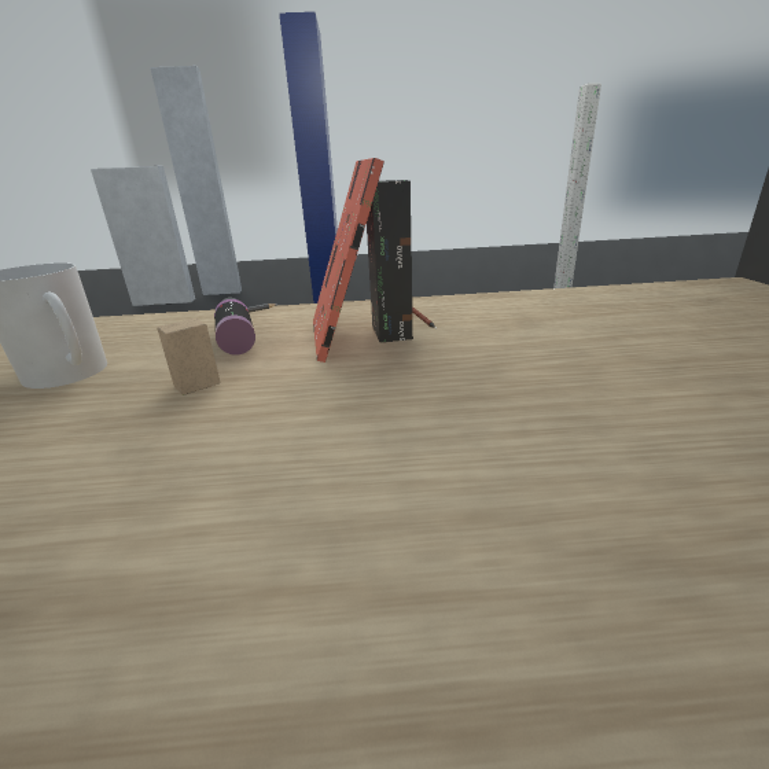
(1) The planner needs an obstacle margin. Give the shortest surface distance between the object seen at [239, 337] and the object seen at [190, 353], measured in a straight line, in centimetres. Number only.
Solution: 5.0
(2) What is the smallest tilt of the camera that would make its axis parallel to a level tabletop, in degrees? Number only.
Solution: 26
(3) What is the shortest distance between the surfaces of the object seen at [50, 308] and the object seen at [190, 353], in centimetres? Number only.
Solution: 8.7
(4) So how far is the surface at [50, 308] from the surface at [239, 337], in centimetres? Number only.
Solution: 18.6
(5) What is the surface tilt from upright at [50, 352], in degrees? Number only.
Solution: 2
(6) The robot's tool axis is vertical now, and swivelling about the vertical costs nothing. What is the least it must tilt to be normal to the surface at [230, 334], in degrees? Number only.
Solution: 90
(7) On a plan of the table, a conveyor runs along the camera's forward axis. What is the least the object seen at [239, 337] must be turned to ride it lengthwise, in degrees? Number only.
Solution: 19
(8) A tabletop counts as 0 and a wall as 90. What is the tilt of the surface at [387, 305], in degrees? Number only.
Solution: 90
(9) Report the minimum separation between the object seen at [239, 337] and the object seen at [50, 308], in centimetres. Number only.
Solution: 12.7
